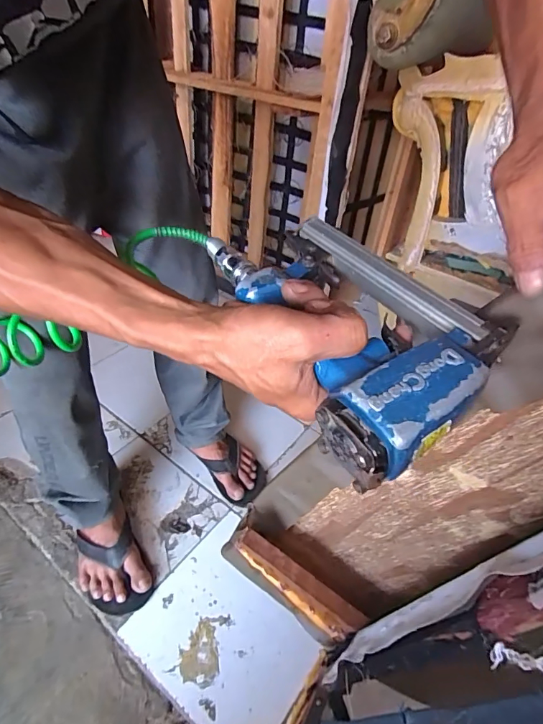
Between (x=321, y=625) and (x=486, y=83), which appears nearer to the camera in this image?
(x=321, y=625)

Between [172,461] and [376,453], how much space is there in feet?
2.749

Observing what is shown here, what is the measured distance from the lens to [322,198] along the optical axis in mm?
1089

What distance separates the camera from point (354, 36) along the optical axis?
871 mm

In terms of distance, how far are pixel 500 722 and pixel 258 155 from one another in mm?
1360

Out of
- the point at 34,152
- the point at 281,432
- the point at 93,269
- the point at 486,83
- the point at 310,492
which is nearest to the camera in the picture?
the point at 93,269

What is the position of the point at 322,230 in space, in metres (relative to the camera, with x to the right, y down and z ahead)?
(0.041, -0.108, 0.341)

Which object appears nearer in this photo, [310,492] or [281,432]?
[310,492]

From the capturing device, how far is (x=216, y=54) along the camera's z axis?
47.65 inches

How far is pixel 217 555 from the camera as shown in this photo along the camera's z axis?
813 mm

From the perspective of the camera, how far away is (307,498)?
592 mm

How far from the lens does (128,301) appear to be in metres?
0.270

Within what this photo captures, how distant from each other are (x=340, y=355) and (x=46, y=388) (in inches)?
16.10

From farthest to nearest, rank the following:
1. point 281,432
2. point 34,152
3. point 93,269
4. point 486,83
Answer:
1. point 281,432
2. point 486,83
3. point 34,152
4. point 93,269

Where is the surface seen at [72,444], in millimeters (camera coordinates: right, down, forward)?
(-266, 110, 558)

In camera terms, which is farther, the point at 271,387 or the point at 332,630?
the point at 332,630

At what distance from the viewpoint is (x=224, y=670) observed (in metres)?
0.680

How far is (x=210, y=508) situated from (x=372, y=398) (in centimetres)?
75.0

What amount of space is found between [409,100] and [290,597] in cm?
92.2

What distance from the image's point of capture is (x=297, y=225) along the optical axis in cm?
147.3

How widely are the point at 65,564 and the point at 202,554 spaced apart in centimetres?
25.8

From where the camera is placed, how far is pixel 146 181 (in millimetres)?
551

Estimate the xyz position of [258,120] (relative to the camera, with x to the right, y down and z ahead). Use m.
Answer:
(-0.037, -0.718, 1.244)
